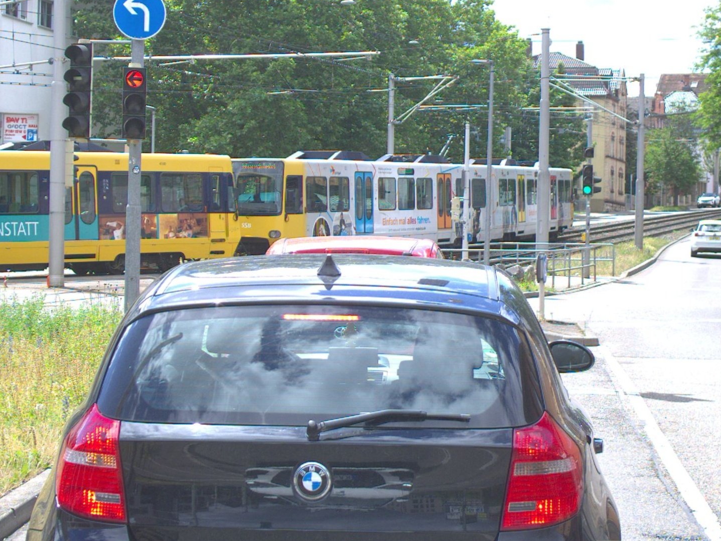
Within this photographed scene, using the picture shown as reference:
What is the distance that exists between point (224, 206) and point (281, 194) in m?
4.83

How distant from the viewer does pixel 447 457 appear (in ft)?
14.1

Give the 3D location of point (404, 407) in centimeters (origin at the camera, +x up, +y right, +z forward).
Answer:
(-40, 13, 499)

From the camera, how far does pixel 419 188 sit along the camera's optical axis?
60.7m

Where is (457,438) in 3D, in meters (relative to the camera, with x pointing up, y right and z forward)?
(-0.43, 0.25, 4.46)

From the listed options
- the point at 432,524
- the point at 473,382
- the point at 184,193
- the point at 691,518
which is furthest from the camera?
the point at 184,193

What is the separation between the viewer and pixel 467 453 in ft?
14.8

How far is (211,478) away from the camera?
445cm

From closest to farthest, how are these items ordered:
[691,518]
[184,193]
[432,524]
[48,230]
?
[432,524]
[691,518]
[48,230]
[184,193]

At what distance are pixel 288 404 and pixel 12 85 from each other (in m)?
64.8

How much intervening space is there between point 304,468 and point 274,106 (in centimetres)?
6690

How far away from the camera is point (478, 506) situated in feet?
14.6

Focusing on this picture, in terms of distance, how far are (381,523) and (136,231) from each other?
43.9 m

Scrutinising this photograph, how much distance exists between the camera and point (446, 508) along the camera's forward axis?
4355mm

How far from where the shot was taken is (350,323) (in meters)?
4.69

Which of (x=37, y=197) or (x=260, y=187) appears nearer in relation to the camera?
(x=37, y=197)

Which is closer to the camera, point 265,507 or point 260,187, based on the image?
point 265,507

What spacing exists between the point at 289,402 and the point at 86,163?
35270 millimetres

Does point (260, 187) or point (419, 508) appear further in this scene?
point (260, 187)

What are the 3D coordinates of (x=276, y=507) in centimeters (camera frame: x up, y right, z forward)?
(-59, -21, 433)

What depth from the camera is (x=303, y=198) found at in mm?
52714

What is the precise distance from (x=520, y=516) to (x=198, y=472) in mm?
864

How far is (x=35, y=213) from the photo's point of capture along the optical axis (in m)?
45.5
